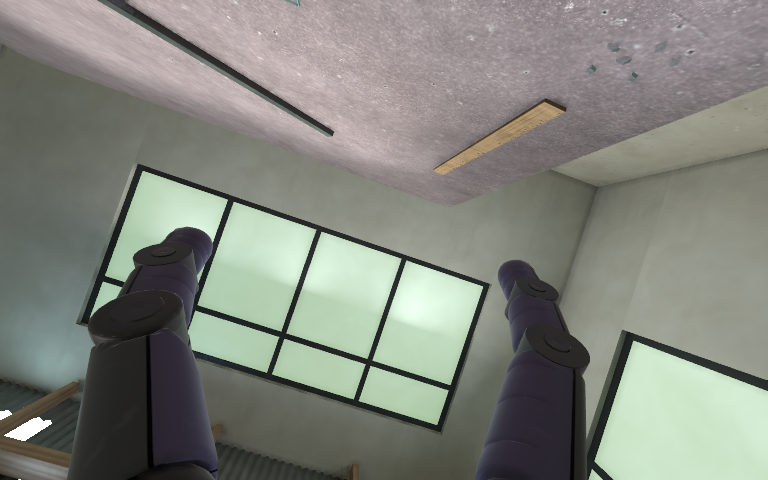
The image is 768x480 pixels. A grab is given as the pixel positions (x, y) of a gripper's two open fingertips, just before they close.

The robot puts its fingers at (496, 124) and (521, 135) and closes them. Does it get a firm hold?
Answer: Yes

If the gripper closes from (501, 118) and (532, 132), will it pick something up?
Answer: Yes

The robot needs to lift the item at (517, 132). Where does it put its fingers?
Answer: [[496, 119], [533, 134]]

